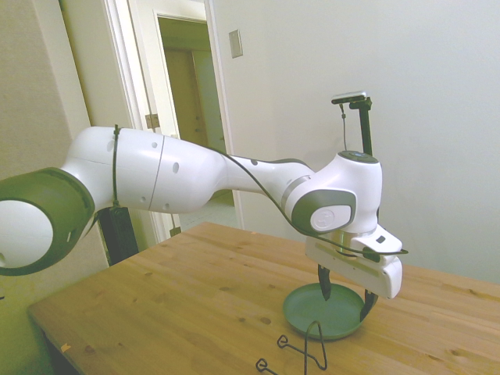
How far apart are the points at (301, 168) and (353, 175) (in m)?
0.097
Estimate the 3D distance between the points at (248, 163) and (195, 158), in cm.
15.6
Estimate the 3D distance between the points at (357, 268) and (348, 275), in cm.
3.0
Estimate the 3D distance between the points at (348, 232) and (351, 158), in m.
0.132
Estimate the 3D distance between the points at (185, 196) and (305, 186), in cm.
19.4
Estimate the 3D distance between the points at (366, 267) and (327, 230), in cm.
13.9
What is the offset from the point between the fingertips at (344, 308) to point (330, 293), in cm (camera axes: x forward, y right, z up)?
2.4, -2.6, 2.4
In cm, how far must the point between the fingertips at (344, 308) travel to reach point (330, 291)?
4.4
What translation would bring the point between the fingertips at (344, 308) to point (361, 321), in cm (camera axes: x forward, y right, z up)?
-3.8, 2.1, -1.2
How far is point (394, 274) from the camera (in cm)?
51.7
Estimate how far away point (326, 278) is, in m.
0.653
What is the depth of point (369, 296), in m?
0.581
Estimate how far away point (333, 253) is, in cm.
60.8
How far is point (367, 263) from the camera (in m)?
0.550
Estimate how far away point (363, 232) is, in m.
0.527
